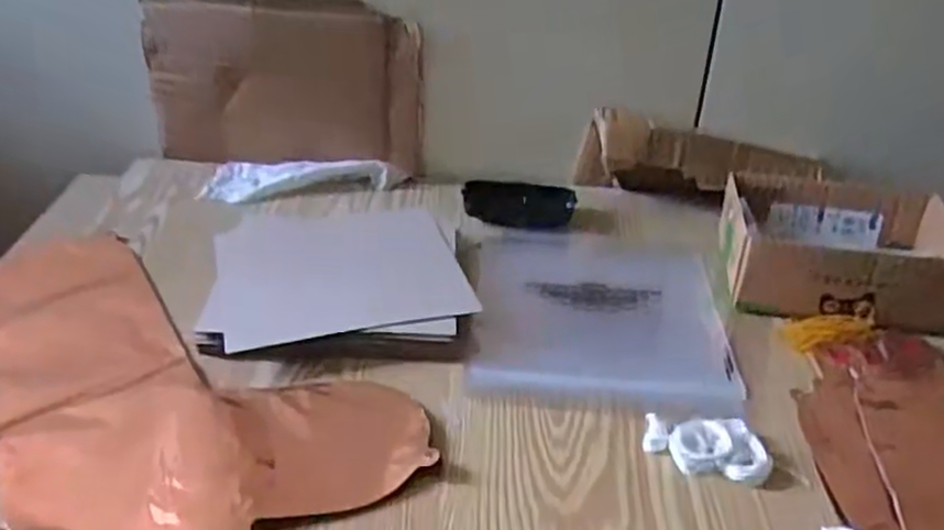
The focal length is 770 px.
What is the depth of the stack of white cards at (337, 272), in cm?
65.8
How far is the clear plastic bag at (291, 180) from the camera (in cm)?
79.1
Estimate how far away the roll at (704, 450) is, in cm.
50.7
